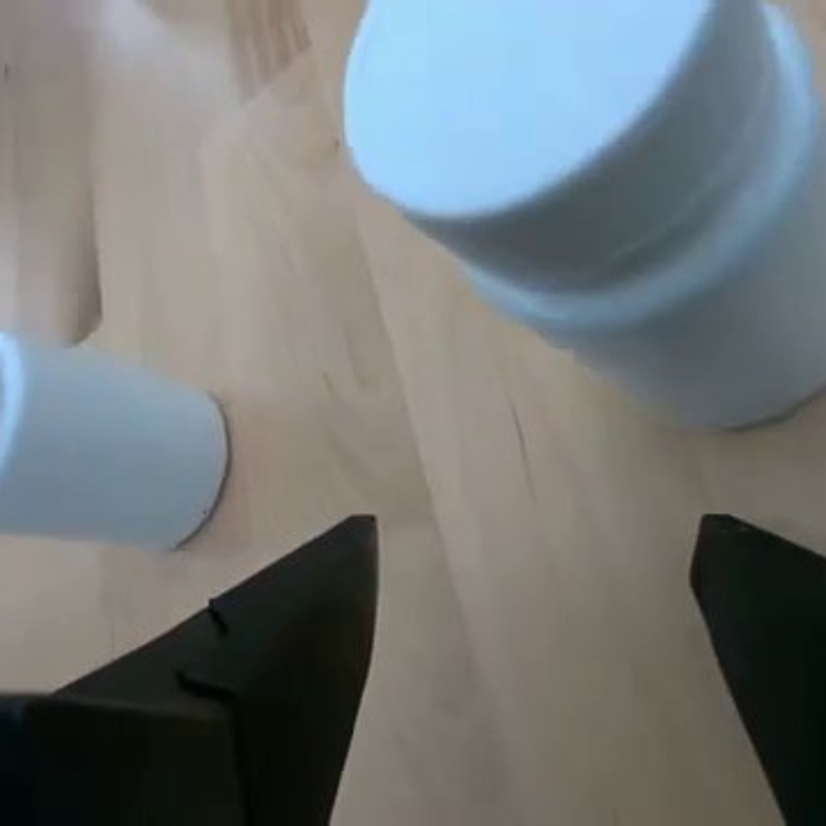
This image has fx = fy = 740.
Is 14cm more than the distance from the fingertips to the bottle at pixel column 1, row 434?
yes
